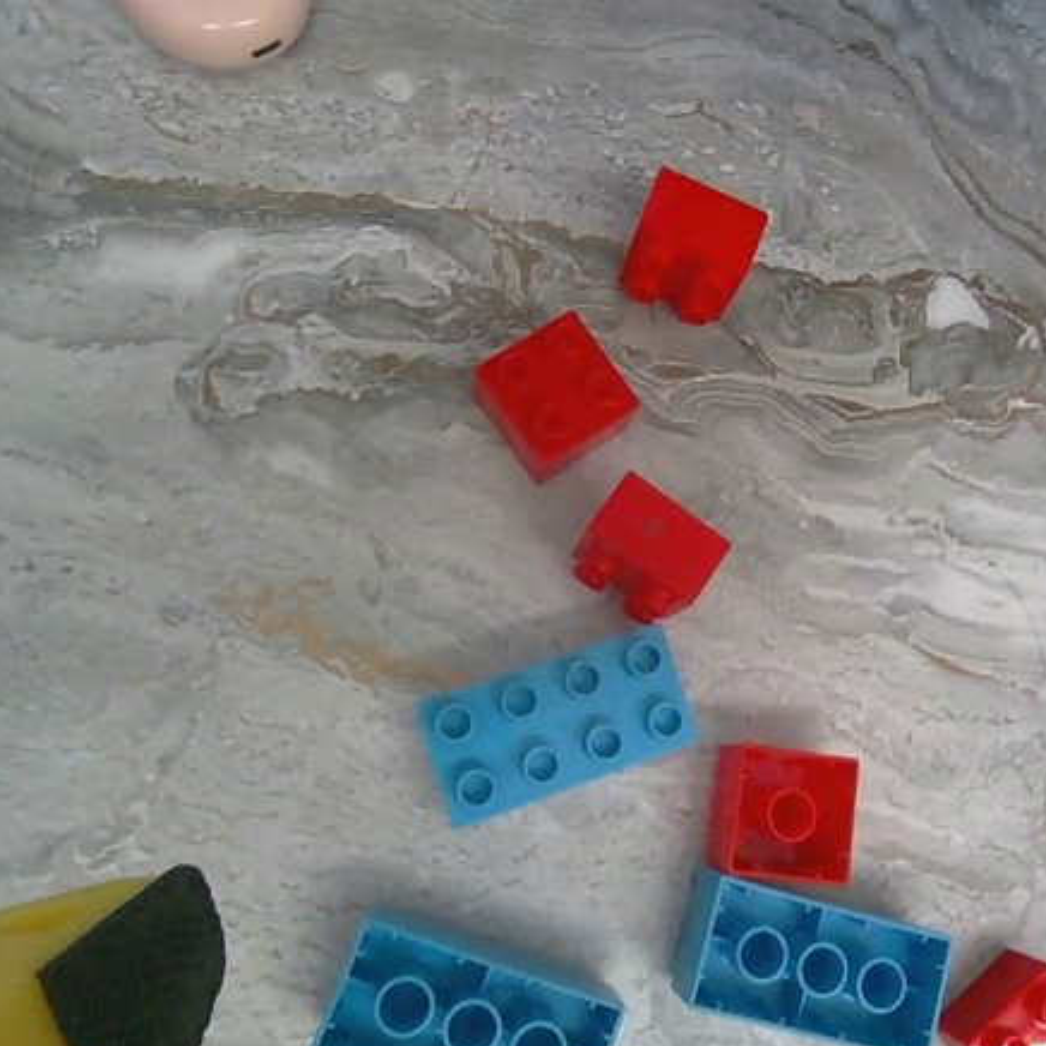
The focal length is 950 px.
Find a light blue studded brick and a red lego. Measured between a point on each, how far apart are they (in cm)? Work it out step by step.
Light blue studded brick: pixel (555, 725), depth ≈ 22.9 cm
Red lego: pixel (694, 250), depth ≈ 24.6 cm
Gap in the image plane ≈ 12.6 cm
Depth gap = 24.6 - 22.9 = 1.7 cm
Straight-line distance = √(gap in the image plane² + depth gap²) = √(12.6² + 1.7²) = 12.7 cm
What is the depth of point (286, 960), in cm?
22.5
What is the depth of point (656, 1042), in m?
0.240
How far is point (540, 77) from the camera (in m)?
0.279
